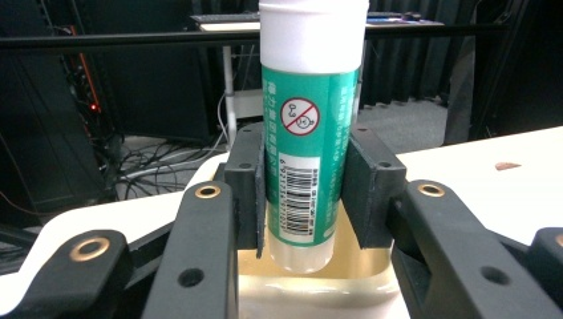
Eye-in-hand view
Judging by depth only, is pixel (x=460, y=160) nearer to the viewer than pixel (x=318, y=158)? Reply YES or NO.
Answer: NO
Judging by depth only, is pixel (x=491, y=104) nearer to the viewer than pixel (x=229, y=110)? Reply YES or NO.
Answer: YES
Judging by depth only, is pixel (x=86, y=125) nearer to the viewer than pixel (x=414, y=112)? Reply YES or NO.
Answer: YES
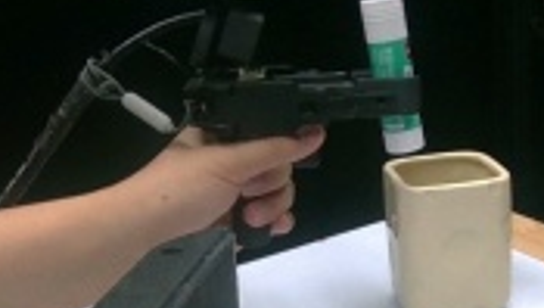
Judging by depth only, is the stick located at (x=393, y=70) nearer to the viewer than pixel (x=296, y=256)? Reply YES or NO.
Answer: YES
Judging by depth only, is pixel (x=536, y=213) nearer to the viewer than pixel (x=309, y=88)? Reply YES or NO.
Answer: NO
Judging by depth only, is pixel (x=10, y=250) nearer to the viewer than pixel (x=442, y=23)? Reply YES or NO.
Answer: YES
